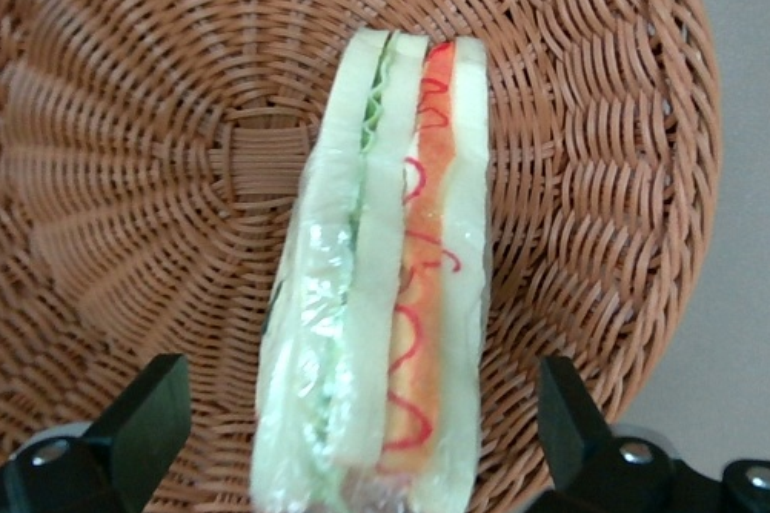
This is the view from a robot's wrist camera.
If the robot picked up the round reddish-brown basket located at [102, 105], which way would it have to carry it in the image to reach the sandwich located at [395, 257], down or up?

Down.

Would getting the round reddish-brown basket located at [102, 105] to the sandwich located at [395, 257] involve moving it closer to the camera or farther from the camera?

Closer.

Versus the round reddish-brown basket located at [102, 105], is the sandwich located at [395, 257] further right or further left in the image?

Right.

